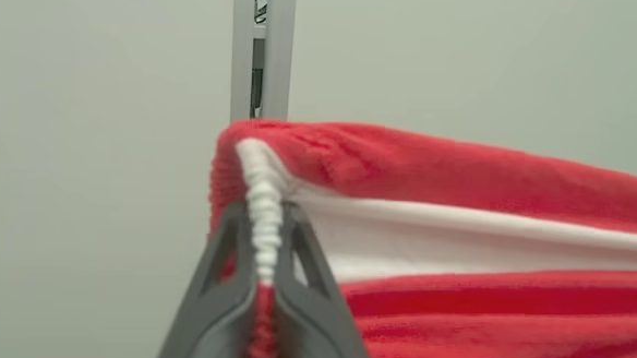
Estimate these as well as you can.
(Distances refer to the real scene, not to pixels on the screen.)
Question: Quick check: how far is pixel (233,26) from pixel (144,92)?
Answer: 11.2 centimetres

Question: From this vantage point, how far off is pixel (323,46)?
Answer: 58.6 centimetres

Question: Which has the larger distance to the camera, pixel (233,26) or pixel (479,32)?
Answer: pixel (479,32)

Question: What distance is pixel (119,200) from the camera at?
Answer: 52.1 centimetres

